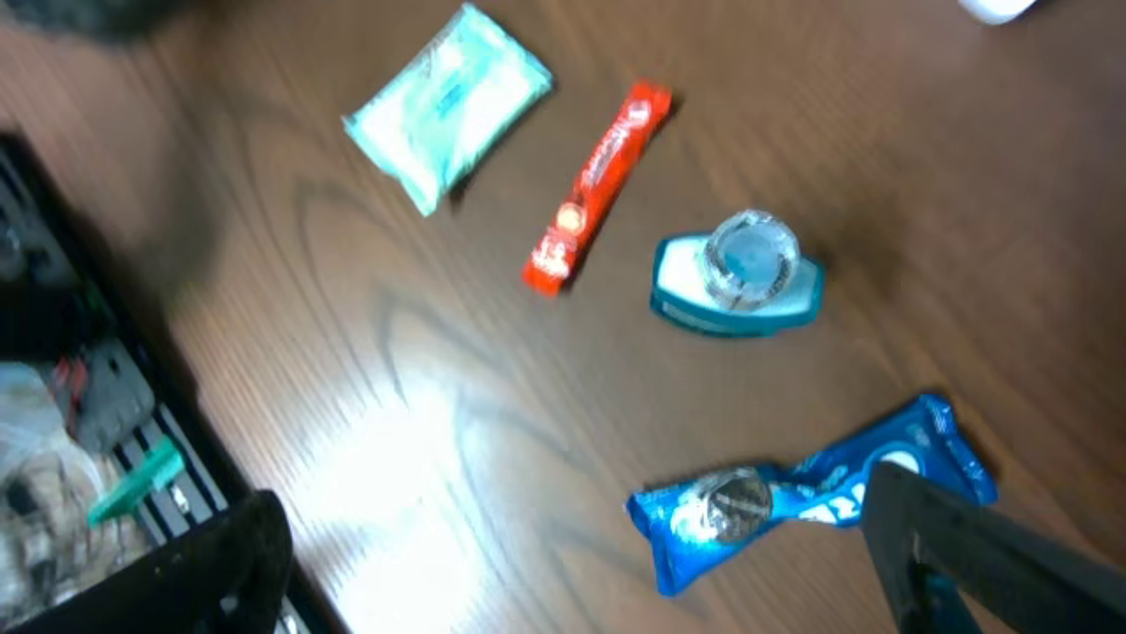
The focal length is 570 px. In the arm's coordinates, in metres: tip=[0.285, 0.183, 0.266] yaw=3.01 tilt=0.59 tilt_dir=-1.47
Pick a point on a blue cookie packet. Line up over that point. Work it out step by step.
Blue cookie packet: pixel (701, 516)
Where the gripper would land: (627, 432)
Offset right in the image ~ 0.042 m
Offset up in the image ~ -0.045 m
Image right, in the arm's axes = (cos(yaw), sin(yaw)) = (cos(3.01), sin(3.01)) = (-0.991, 0.131)
Image up, in the arm's axes = (-sin(yaw), cos(yaw)) = (-0.131, -0.991)
Move = offset right * image right + offset up * image up = 0.042 * (-0.991, 0.131) + (-0.045) * (-0.131, -0.991) = (-0.036, 0.050) m
Goal = tip + move = (0.285, 0.183) + (-0.036, 0.050) = (0.249, 0.233) m
Length of the move = sqrt((-0.036)**2 + 0.050**2) = 0.062 m
Lined up before the move (within 0.02 m)? 0.062 >= 0.02, so no
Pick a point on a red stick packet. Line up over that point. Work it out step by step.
Red stick packet: pixel (549, 270)
Where the gripper would land: (627, 432)
Offset right in the image ~ -0.048 m
Offset up in the image ~ 0.103 m
Image right, in the arm's axes = (cos(yaw), sin(yaw)) = (cos(3.01), sin(3.01)) = (-0.991, 0.131)
Image up, in the arm's axes = (-sin(yaw), cos(yaw)) = (-0.131, -0.991)
Move = offset right * image right + offset up * image up = -0.048 * (-0.991, 0.131) + 0.103 * (-0.131, -0.991) = (0.034, -0.108) m
Goal = tip + move = (0.285, 0.183) + (0.034, -0.108) = (0.319, 0.075) m
Length of the move = sqrt(0.034**2 + (-0.108)**2) = 0.113 m
Lined up before the move (within 0.02 m)? 0.113 >= 0.02, so no
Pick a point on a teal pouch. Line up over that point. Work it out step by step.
Teal pouch: pixel (447, 106)
Where the gripper would land: (627, 432)
Offset right in the image ~ -0.114 m
Offset up in the image ~ 0.212 m
Image right, in the arm's axes = (cos(yaw), sin(yaw)) = (cos(3.01), sin(3.01)) = (-0.991, 0.131)
Image up, in the arm's axes = (-sin(yaw), cos(yaw)) = (-0.131, -0.991)
Move = offset right * image right + offset up * image up = -0.114 * (-0.991, 0.131) + 0.212 * (-0.131, -0.991) = (0.085, -0.225) m
Goal = tip + move = (0.285, 0.183) + (0.085, -0.225) = (0.370, -0.042) m
Length of the move = sqrt(0.085**2 + (-0.225)**2) = 0.241 m
Lined up before the move (within 0.02 m)? 0.241 >= 0.02, so no
